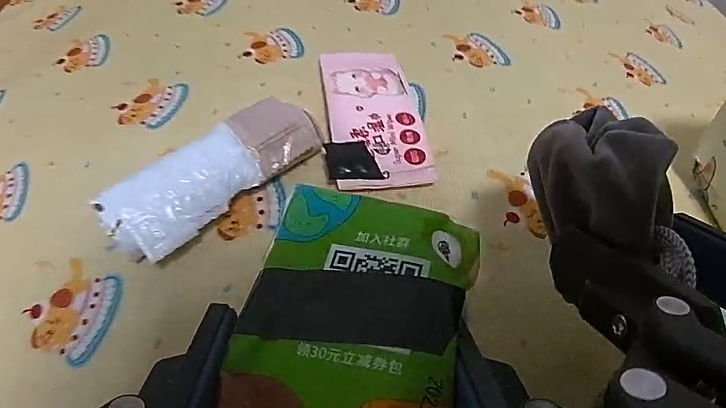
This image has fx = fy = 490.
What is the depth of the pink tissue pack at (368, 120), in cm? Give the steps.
Actual size ≈ 4.1 cm
Edges: (327, 126), (419, 114)
Size in the image = sqrt((419 - 327)^2 + (126 - 114)^2) = 93 px
Depth = focal length * actual size / size in the image = 490 * 4.1 / 93 = 21.6 cm
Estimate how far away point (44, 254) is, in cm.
16.6
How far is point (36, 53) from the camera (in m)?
0.27
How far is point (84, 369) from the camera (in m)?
0.14
